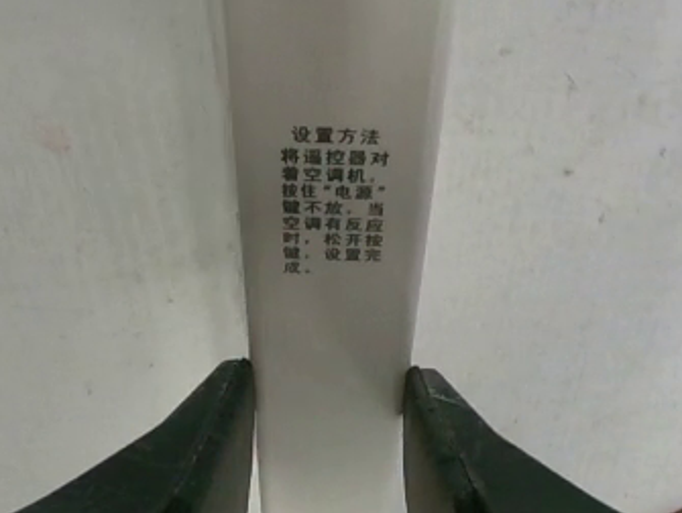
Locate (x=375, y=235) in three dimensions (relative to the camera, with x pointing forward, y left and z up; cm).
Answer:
(13.0, -0.6, 0.3)

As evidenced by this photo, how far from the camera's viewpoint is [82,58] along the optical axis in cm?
17.6

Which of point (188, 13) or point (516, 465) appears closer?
point (516, 465)

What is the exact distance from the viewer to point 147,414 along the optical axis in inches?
9.71

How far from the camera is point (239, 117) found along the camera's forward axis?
118mm

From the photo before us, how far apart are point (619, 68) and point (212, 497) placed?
0.143 meters

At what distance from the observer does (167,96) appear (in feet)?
0.603

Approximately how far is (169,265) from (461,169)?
8.0 centimetres

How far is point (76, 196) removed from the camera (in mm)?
197

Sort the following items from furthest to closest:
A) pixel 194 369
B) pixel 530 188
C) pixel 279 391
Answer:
pixel 194 369 → pixel 530 188 → pixel 279 391

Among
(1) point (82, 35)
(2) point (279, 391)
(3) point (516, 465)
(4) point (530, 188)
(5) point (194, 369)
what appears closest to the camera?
(3) point (516, 465)

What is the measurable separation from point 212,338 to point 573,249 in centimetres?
10.5

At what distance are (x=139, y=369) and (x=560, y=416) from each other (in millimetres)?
139

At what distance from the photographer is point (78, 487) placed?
0.087 m

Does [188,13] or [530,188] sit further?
[530,188]

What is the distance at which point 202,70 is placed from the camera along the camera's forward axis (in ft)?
0.593

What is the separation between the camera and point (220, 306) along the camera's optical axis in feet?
0.733

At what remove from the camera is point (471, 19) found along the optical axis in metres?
0.180

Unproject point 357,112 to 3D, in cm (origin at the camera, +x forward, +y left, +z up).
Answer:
(11.6, -0.2, 2.1)

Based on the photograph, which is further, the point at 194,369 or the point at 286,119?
the point at 194,369

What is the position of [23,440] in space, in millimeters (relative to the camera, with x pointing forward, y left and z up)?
(248, 100, -58)

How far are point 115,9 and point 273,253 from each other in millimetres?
74

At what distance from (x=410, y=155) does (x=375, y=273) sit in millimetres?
23
